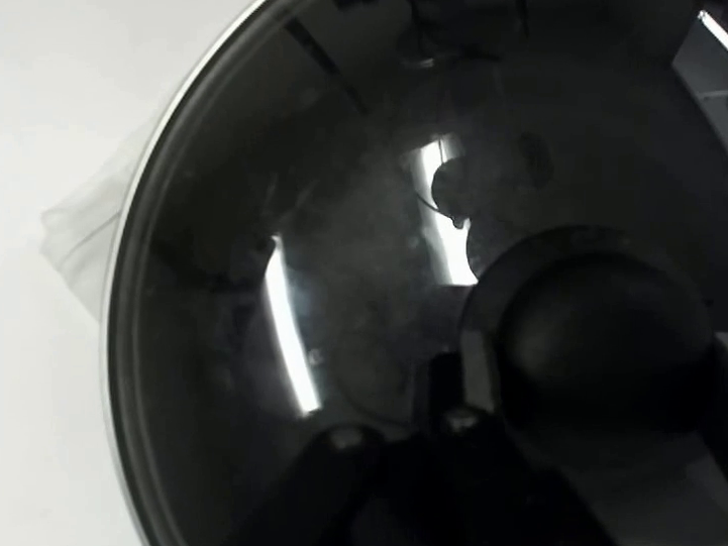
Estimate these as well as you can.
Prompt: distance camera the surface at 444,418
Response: Close to 124 mm.

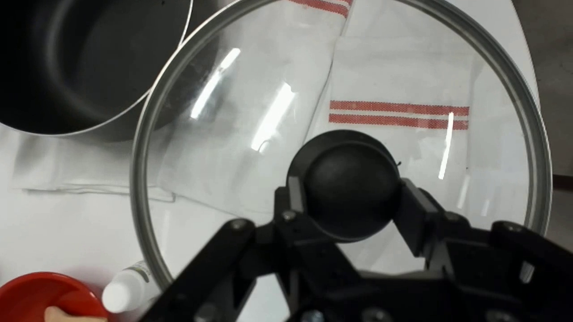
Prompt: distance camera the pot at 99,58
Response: Close to 396 mm.

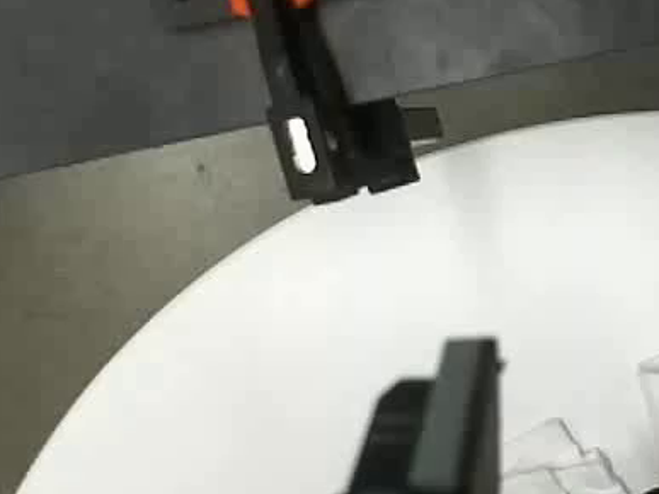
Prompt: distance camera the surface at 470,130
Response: Close to 1405 mm.

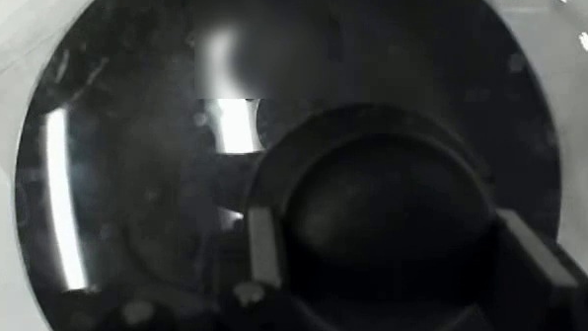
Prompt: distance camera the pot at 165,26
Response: Close to 213 mm.

